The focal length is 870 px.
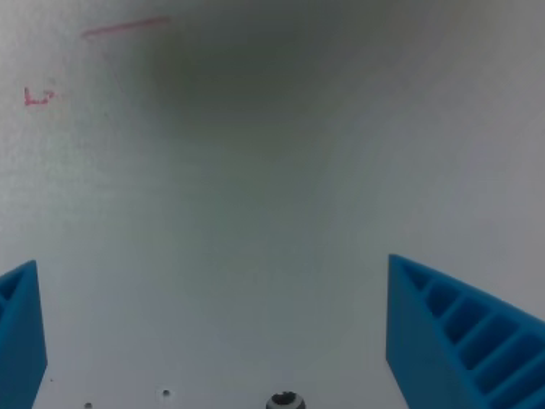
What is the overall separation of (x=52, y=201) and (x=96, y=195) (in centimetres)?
1.7

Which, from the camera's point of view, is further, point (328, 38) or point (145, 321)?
point (145, 321)

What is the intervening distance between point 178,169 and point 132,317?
6.5 cm

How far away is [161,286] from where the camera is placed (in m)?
0.344

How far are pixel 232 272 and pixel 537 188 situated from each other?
0.121 meters

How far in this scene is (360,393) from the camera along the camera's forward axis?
0.370 m

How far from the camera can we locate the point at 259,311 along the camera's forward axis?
0.352 m

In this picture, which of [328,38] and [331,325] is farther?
[331,325]

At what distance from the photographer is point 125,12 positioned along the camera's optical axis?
306mm

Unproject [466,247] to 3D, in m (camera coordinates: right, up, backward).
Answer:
(0.076, -0.017, -0.351)

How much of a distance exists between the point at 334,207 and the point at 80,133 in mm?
101

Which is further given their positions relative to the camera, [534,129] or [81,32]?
[534,129]

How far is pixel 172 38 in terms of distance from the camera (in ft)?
1.020

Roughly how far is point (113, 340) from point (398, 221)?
0.404 feet

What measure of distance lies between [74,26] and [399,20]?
11.5 cm

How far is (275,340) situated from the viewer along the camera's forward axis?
357 millimetres

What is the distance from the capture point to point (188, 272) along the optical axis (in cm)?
34.3

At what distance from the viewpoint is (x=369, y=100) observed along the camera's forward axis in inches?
12.82

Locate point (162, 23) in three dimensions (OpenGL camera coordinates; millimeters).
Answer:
(-39, 64, -309)

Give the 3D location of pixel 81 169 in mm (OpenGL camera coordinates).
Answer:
(-72, 13, -324)

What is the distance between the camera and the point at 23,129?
1.037 feet
